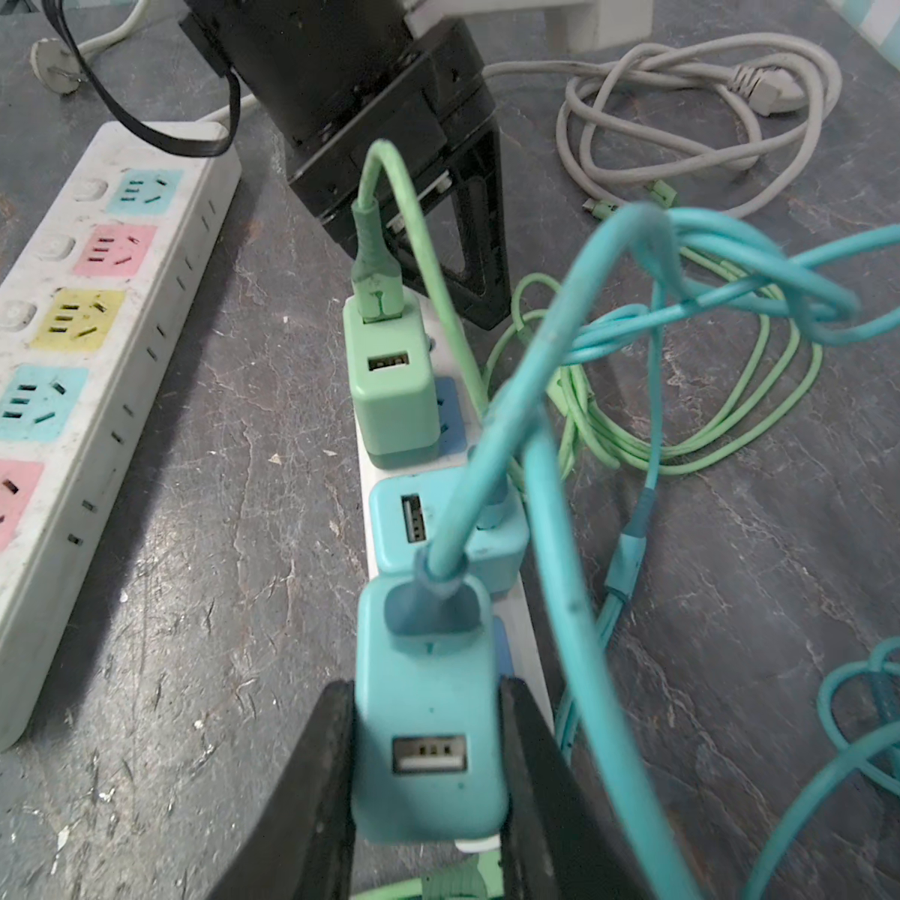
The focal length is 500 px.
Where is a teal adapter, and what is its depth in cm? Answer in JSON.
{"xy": [427, 789], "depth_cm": 7.9}
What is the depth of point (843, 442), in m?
0.217
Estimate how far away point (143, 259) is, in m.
0.244
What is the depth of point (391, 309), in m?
0.154
